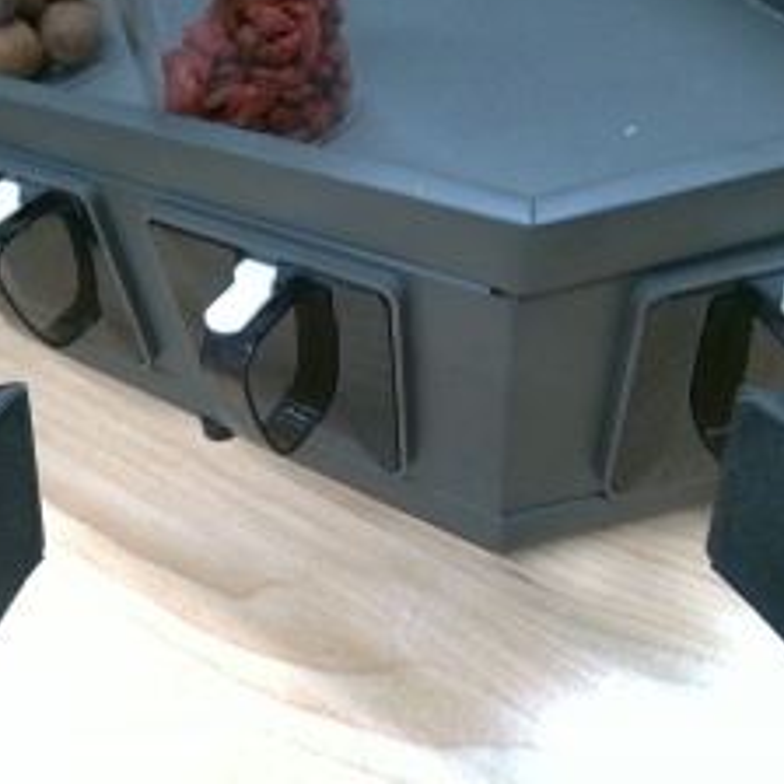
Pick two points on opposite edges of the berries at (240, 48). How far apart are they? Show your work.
True span ≈ 4.9 cm
Edge pixels: (165, 54), (343, 41)
Apparent span = sqrt((343 - 165)^2 + (54 - 41)^2) = 178 px
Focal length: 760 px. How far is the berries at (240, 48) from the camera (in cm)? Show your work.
Distance = focal length * true span / apparent span = 760 * 4.9 / 178 = 20.9 cm
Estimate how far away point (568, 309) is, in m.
0.173
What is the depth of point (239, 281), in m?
0.207
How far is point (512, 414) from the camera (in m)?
0.198
